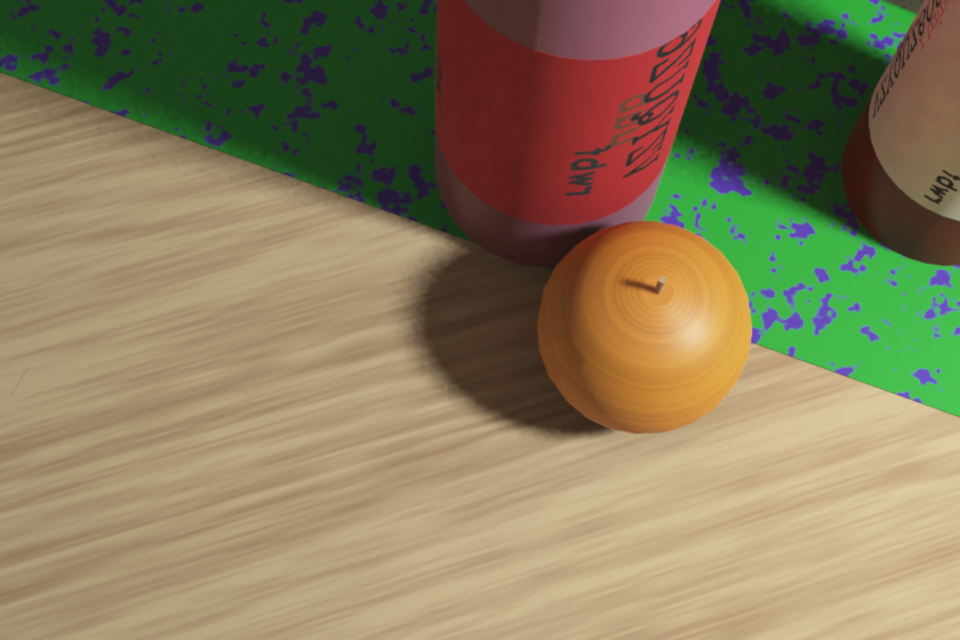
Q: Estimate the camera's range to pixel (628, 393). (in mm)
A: Depth: 505 mm.
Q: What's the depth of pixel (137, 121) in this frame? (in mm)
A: Somewhere near 595 mm.
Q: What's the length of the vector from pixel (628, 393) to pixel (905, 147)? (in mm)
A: They're about 134 mm apart.
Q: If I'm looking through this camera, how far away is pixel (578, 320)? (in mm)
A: About 507 mm from the camera.
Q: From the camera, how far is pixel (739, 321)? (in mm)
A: Maybe 513 mm.
